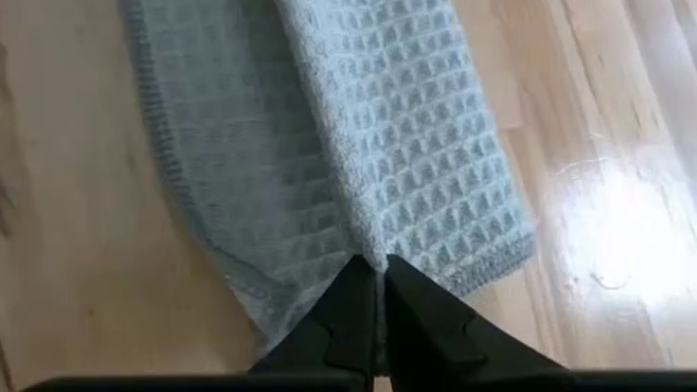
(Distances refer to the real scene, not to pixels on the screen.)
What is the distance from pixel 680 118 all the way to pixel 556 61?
0.299ft

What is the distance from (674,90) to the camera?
0.253 metres

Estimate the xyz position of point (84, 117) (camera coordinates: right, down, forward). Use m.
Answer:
(-0.069, -0.021, 0.121)

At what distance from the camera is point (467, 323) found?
0.235ft

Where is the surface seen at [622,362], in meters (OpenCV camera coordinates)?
(0.110, 0.067, 0.189)

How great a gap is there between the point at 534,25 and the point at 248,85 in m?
0.146

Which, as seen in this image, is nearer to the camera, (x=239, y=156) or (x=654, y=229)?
(x=239, y=156)

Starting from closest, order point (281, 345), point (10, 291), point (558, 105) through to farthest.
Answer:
point (281, 345) < point (10, 291) < point (558, 105)

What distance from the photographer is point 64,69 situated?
122 millimetres

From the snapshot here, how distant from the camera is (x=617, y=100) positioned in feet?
0.744

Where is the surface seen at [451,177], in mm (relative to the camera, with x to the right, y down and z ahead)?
(29, -5, 132)

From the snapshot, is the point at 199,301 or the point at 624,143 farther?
the point at 624,143

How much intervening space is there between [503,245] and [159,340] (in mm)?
96

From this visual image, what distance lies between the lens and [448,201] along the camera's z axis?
5.13 inches

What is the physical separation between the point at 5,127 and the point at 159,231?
0.044 m

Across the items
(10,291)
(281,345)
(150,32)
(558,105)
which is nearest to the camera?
(281,345)

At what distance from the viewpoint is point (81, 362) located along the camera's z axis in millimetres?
110

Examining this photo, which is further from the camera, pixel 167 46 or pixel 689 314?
pixel 689 314

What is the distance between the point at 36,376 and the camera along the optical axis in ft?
0.345

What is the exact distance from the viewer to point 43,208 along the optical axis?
11.3 centimetres

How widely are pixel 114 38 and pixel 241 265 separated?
0.238 feet

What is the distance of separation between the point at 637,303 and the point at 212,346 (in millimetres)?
177

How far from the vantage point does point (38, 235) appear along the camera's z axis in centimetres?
11.1
